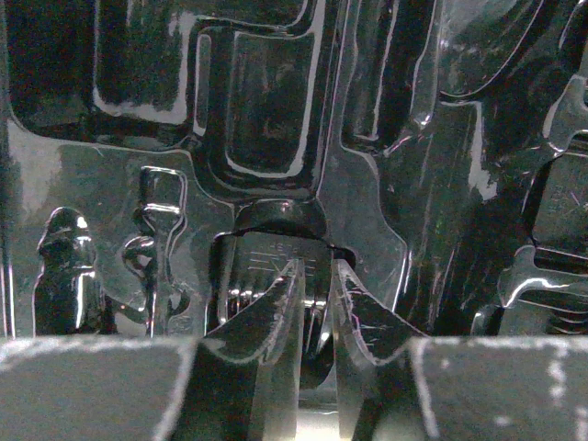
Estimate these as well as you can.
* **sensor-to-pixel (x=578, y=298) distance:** 0.149 m
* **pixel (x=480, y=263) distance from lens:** 0.150 m
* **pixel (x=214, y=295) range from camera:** 0.145 m
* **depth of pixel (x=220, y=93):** 0.135 m
